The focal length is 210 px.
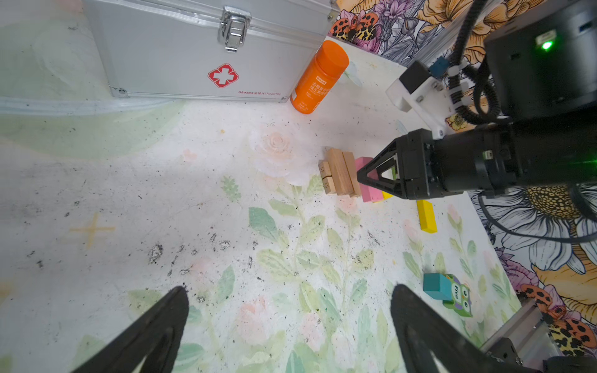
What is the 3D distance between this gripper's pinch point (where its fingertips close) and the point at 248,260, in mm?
177

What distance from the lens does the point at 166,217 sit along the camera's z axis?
0.235 meters

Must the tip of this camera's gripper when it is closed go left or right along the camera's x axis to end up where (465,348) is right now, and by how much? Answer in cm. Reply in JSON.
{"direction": "right", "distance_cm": 5.1}

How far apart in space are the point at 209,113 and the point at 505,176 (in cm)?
34.1

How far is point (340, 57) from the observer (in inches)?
12.73

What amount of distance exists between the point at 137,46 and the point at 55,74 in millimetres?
115

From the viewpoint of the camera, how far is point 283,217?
0.986 ft

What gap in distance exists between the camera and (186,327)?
0.208 m

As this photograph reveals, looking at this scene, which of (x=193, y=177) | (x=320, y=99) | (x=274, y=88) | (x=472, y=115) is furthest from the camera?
(x=320, y=99)

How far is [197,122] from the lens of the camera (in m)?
0.295

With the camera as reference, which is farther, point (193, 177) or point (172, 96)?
point (172, 96)

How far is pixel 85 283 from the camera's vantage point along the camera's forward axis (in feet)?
0.615

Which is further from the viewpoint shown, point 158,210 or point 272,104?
point 272,104

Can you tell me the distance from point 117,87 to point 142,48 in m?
0.065

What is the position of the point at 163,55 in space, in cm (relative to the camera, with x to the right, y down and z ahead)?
(-14.0, -12.8, 23.1)

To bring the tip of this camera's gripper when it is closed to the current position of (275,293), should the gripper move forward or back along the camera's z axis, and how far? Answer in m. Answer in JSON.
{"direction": "forward", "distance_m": 0.163}

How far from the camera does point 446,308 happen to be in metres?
0.380

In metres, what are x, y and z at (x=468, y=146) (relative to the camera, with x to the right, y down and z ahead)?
(0.165, -0.029, 0.195)

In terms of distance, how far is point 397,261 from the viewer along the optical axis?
0.367m

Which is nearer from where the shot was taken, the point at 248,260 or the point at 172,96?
the point at 248,260

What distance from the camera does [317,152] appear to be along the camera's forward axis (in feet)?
1.245

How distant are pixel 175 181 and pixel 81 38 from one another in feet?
0.703

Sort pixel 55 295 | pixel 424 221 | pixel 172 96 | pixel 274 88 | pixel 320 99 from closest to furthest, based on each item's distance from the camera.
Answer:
pixel 55 295, pixel 172 96, pixel 274 88, pixel 320 99, pixel 424 221

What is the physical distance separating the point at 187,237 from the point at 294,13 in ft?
0.883

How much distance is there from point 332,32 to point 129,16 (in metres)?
0.546

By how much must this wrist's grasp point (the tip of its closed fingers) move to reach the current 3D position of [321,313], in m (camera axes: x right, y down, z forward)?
(0.040, 0.113, 0.180)

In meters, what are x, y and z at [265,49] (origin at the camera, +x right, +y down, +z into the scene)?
(-0.034, -0.156, 0.270)
